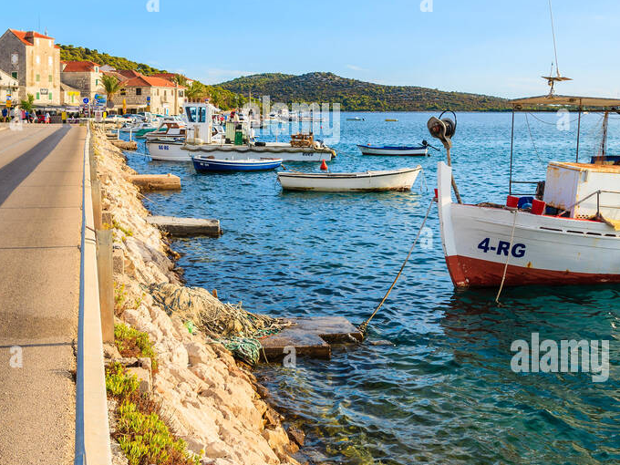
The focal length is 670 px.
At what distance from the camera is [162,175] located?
41.3m

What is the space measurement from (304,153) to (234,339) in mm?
42593

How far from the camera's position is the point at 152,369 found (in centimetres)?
752

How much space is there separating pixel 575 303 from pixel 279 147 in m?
38.4

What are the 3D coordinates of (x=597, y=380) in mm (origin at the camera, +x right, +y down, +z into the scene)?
(4846, 2465, 11785)

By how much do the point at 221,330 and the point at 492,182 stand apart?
119ft

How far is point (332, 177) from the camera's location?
38.0m

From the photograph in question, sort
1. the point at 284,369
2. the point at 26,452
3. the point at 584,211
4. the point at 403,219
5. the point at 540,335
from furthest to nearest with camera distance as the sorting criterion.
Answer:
the point at 403,219 → the point at 584,211 → the point at 540,335 → the point at 284,369 → the point at 26,452

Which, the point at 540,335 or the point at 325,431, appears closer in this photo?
the point at 325,431

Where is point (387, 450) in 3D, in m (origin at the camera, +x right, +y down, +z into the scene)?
(1.00, 2.84, 9.19)

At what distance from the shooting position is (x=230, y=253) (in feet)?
71.7

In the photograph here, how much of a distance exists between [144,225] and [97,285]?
1482cm

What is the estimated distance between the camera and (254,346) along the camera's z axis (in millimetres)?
12269

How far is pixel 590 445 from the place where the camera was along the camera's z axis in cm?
952

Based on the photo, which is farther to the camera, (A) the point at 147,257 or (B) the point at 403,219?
(B) the point at 403,219

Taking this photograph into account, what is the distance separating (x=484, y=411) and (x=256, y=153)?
134 ft

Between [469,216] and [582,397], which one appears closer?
[582,397]

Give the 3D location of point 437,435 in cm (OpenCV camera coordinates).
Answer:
(176, 279, 971)

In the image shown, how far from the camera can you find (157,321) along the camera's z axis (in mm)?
10161

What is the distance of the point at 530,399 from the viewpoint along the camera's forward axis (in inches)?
430

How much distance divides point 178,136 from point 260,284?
140 feet

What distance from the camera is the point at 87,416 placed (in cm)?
434

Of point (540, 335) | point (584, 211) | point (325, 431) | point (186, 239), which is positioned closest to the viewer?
point (325, 431)
